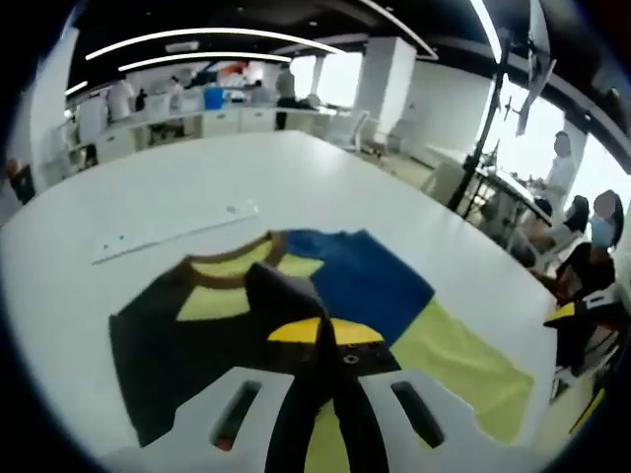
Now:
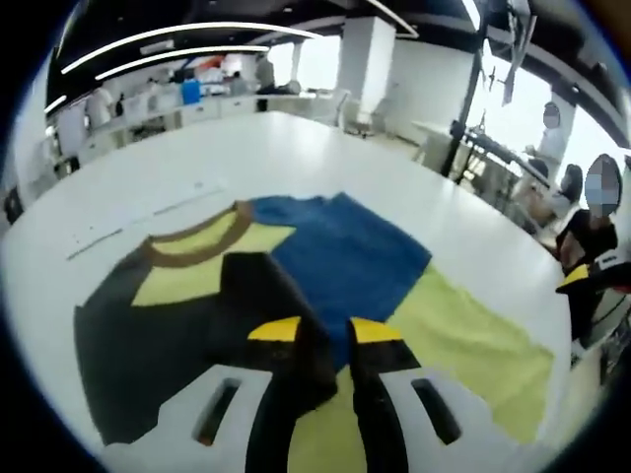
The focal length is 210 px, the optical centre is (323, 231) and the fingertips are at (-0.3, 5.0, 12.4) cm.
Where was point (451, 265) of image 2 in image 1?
[450, 299]
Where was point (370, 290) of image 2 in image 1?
[382, 316]
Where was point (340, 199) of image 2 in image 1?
[361, 235]
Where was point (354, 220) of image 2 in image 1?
[372, 254]
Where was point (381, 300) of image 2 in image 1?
[390, 325]
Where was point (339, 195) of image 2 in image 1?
[361, 231]
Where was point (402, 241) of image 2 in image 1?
[411, 278]
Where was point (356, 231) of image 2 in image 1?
[373, 264]
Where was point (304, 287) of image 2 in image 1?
[328, 307]
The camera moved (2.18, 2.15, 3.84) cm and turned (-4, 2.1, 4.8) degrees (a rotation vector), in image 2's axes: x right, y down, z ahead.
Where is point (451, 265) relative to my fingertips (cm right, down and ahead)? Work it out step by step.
In image 1: (450, 299)
Lens distortion: too large to triangulate
Depth by eye ≈ 20.7 cm
Right of the camera ≈ 14.7 cm
Down from the camera ≈ 3.9 cm
From the fingertips = (right, down, depth) - fingertips = (14.7, 3.9, 20.7) - (-0.3, 5.0, 12.4) = (15.0, -1.1, 8.3) cm
Between the fingers? no
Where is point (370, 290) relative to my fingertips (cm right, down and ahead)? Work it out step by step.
In image 1: (382, 316)
Lens distortion: too large to triangulate
Depth by eye ≈ 16.7 cm
Right of the camera ≈ 3.9 cm
Down from the camera ≈ 4.9 cm
From the fingertips = (right, down, depth) - fingertips = (3.9, 4.9, 16.7) - (-0.3, 5.0, 12.4) = (4.2, -0.1, 4.3) cm
Between the fingers? no
